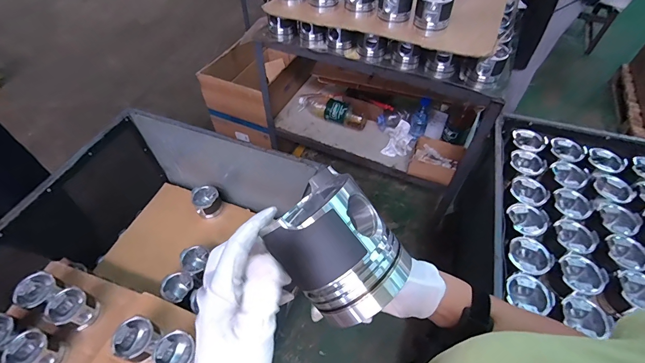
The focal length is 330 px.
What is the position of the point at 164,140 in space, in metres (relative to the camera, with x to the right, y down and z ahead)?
(-0.554, -0.145, 1.170)

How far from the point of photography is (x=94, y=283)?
1.038 meters

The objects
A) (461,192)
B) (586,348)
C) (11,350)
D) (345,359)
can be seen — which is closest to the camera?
(586,348)

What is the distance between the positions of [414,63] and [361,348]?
3.402ft

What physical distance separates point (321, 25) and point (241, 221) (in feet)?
2.505

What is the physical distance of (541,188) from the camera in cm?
94.1

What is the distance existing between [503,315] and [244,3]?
2.148 m

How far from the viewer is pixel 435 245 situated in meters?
1.639

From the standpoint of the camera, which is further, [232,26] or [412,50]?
[232,26]

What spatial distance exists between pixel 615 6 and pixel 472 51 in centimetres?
202.0

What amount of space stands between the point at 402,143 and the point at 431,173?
0.194 m

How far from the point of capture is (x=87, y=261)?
142.4 cm

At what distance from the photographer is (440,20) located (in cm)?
90.8

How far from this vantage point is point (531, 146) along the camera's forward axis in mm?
1039

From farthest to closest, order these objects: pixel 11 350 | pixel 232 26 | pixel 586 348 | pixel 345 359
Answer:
1. pixel 232 26
2. pixel 345 359
3. pixel 11 350
4. pixel 586 348

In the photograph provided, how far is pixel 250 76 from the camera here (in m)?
1.527

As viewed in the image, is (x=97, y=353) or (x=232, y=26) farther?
(x=232, y=26)

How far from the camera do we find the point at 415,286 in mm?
337

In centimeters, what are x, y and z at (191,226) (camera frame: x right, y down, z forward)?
(-51.8, 17.7, 131.3)

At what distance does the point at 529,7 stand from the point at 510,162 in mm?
729

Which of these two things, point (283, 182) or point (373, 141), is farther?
point (373, 141)

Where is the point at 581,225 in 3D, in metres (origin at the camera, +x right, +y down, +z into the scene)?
(0.675, 0.115, 0.865)

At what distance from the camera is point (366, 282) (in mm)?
289
